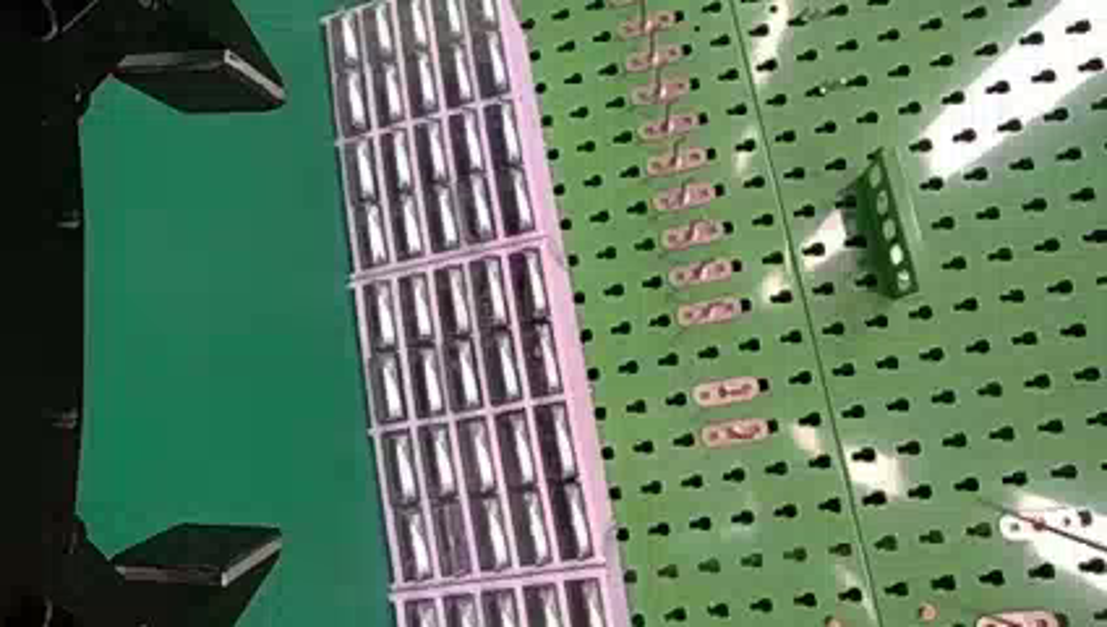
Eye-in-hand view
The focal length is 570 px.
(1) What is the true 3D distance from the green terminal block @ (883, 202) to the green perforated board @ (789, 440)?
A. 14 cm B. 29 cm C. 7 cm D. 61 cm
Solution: B
